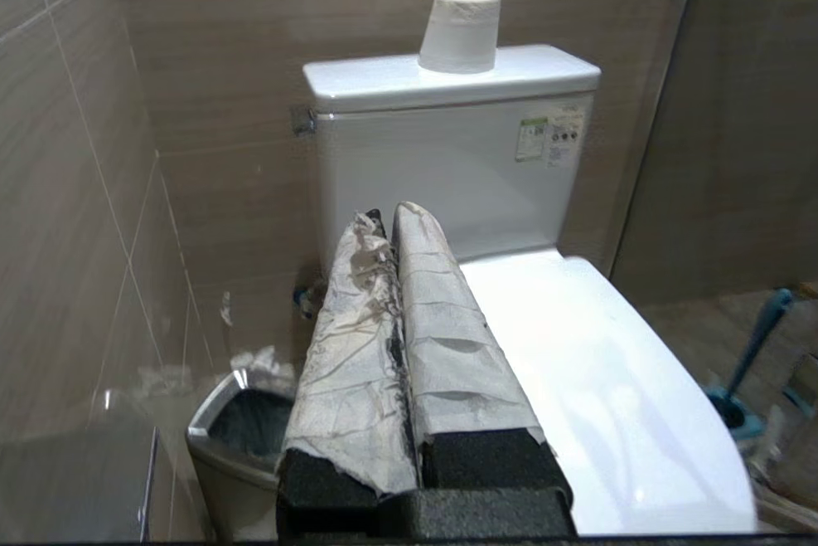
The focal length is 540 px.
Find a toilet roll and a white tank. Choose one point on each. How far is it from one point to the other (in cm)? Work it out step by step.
Toilet roll: pixel (458, 49), depth: about 77.3 cm
White tank: pixel (451, 142), depth: about 80.0 cm
Gap across the image: about 13.0 cm
Depth gap = 80.0 - 77.3 = 2.7 cm
Total distance = sqrt(gap across the image^2 + depth gap^2) = sqrt(13.0^2 + 2.7^2) = 13.3 cm
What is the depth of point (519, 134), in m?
0.82
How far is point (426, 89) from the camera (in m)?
0.74
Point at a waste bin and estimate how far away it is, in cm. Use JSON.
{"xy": [237, 426], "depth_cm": 93.6}
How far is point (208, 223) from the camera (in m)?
1.11
